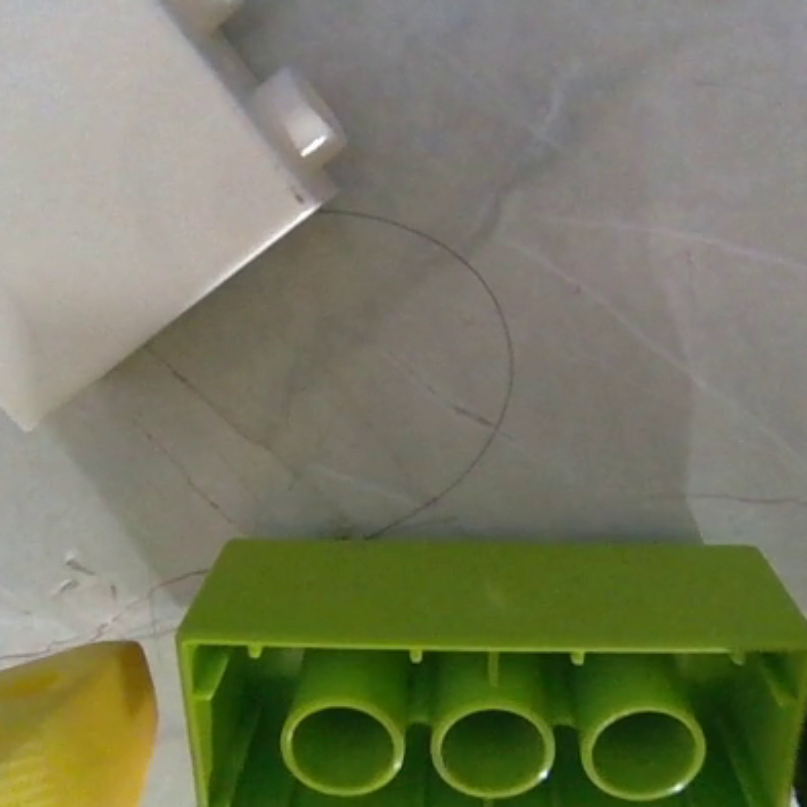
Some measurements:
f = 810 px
**Question:** If the picture loses rows of pixels from its top, does the lime green lego seen at 496,592 outlast the white lego seen at 56,173?
**Answer:** yes

**Question:** Discarding the one that sits higher in the picture, which of the white lego seen at 56,173 or the lime green lego seen at 496,592 is kept?
**Answer:** the lime green lego

